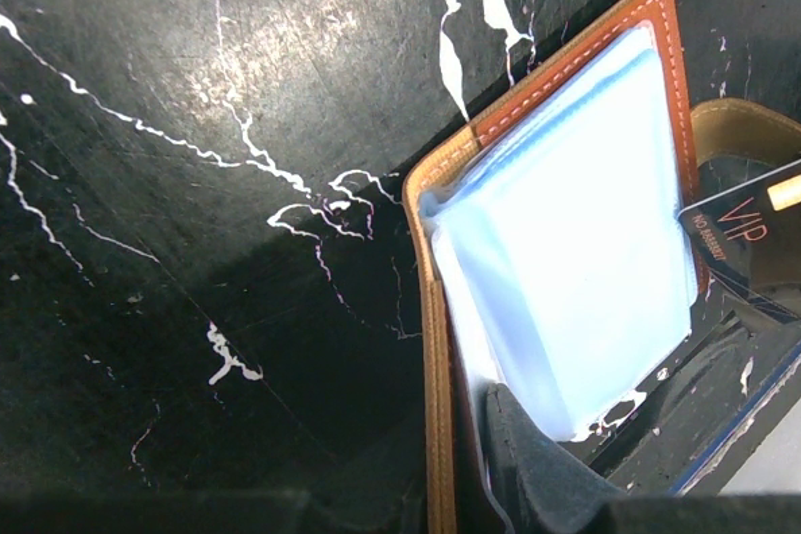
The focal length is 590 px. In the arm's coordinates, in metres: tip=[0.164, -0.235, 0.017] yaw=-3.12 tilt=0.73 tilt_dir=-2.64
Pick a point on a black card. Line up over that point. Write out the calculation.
Black card: pixel (766, 229)
Going straight down, the gripper lands at: (455, 383)
Gap right in the picture: about 0.087 m
Gap up in the picture: about 0.030 m
Picture right, in the arm's axes = (cos(yaw), sin(yaw)) = (cos(-3.12), sin(-3.12)) = (-1.000, -0.022)
Picture up, in the arm's axes = (-sin(yaw), cos(yaw)) = (0.022, -1.000)
Move = gap right * picture right + gap up * picture up = 0.087 * (-1.000, -0.022) + 0.030 * (0.022, -1.000) = (-0.086, -0.032) m
New position = tip + move = (0.164, -0.235) + (-0.086, -0.032) = (0.078, -0.267) m
Distance to move = sqrt((-0.086)^2 + (-0.032)^2) = 0.092 m
Already lined up (within 0.02 m)? 0.092 >= 0.02, so no
